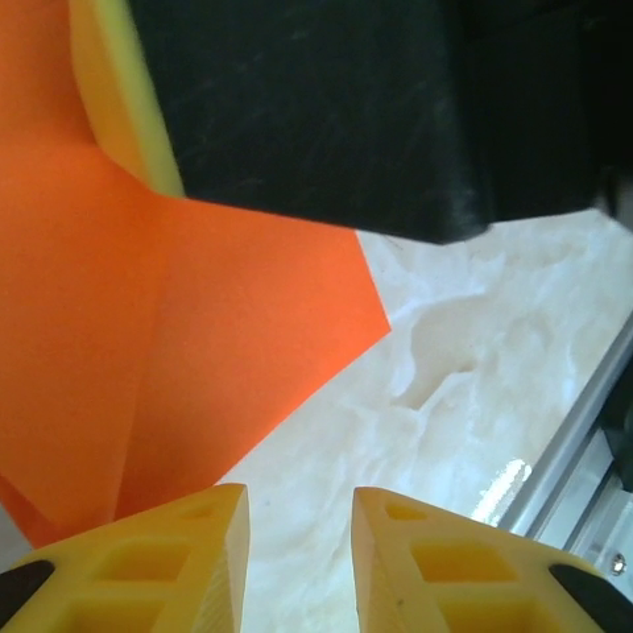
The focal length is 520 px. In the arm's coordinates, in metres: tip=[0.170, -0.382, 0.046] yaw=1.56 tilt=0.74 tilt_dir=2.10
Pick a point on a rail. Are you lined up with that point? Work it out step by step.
Rail: pixel (588, 405)
Spot straight below the gripper: (222, 463)
Offset right in the image ~ 0.169 m
Offset up in the image ~ -0.012 m, after correcting for the viewing angle (in raw pixels, the point is above the landing spot)
Image right, in the arm's axes = (cos(yaw), sin(yaw)) = (cos(1.56), sin(1.56)) = (0.011, 1.000)
Image up, in the arm's axes = (-sin(yaw), cos(yaw)) = (-1.000, 0.011)
Move = offset right * image right + offset up * image up = 0.169 * (0.011, 1.000) + (-0.012) * (-1.000, 0.011) = (0.014, 0.169) m
New position = tip + move = (0.170, -0.382) + (0.014, 0.169) = (0.184, -0.213) m
Distance to move = sqrt(0.014**2 + 0.169**2) = 0.170 m
Lined up (within 0.02 m)? 0.170 >= 0.02, so no
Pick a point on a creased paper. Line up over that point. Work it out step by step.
Creased paper: pixel (83, 292)
Spot straight below the gripper: (222, 463)
Offset right in the image ~ -0.028 m
Offset up in the image ~ 0.039 m
Image right, in the arm's axes = (cos(yaw), sin(yaw)) = (cos(1.56), sin(1.56)) = (0.011, 1.000)
Image up, in the arm's axes = (-sin(yaw), cos(yaw)) = (-1.000, 0.011)
Move = offset right * image right + offset up * image up = -0.028 * (0.011, 1.000) + 0.039 * (-1.000, 0.011) = (-0.039, -0.028) m
New position = tip + move = (0.170, -0.382) + (-0.039, -0.028) = (0.131, -0.410) m
Distance to move = sqrt((-0.039)**2 + (-0.028)**2) = 0.048 m
Lined up before the move (within 0.02 m)? 0.048 >= 0.02, so no
